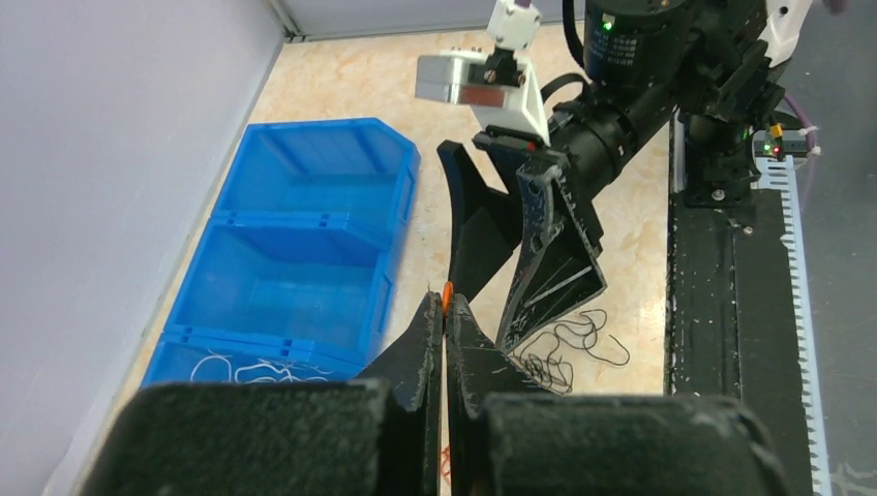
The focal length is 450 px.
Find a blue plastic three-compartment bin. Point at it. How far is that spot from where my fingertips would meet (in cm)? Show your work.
Where the fingertips would meet: pixel (445, 306), depth ≈ 14.9 cm
Blue plastic three-compartment bin: pixel (284, 297), depth ≈ 62.9 cm
Ahead = object depth − fingertip depth = 62.9 − 14.9 = 48.0 cm
Right of the fingertips ≈ -22.7 cm
Down from the fingertips ≈ 5.0 cm
Straight-line distance = √(ahead² + right² + down²) = √(48.0² + (-22.7)² + 5.0²) = 53.3 cm
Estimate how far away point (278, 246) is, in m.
0.600
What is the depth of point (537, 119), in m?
0.246
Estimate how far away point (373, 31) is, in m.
0.861
